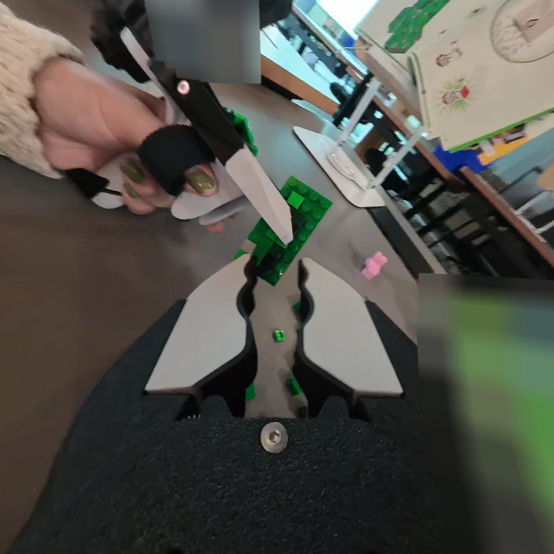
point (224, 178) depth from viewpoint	13 centimeters
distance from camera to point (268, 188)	13 centimeters
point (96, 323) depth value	13 centimeters
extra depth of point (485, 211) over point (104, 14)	114 centimeters
